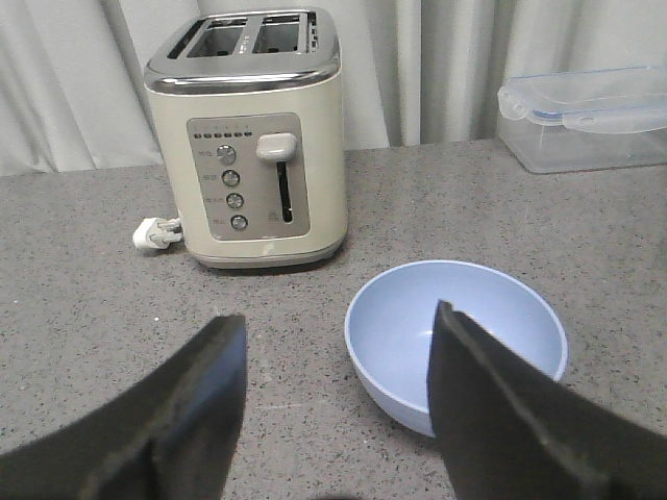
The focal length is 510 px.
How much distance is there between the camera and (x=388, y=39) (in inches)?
24.20

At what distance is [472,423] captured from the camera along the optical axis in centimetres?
9.1

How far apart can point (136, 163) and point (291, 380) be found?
0.422 m

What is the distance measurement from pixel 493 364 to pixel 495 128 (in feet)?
2.156

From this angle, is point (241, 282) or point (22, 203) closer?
point (241, 282)

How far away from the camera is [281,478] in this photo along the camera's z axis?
0.304 m

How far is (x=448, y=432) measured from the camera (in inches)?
4.04

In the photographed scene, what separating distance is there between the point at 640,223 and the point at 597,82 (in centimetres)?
20.5

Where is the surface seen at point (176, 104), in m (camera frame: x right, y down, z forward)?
(-0.113, -0.087, 0.367)

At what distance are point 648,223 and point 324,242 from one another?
31.6 centimetres

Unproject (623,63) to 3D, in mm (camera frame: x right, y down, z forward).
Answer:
(366, -207, 652)

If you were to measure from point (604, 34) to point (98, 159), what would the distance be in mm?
657

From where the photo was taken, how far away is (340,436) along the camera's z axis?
0.325 metres

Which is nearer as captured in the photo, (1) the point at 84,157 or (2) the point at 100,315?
(2) the point at 100,315

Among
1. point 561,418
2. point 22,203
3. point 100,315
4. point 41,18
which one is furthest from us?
point 22,203

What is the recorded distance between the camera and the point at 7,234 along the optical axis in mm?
544

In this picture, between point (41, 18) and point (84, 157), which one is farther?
point (84, 157)

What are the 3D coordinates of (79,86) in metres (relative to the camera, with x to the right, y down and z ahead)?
(-0.299, -0.164, 0.605)

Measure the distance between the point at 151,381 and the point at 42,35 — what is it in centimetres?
61.4

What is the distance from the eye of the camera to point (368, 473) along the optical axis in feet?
0.996

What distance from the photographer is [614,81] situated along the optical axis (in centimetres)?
61.3

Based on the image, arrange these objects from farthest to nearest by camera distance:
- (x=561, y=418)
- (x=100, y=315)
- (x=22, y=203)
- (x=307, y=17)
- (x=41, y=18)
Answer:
(x=22, y=203) → (x=41, y=18) → (x=307, y=17) → (x=100, y=315) → (x=561, y=418)

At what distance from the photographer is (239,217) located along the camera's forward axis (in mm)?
417
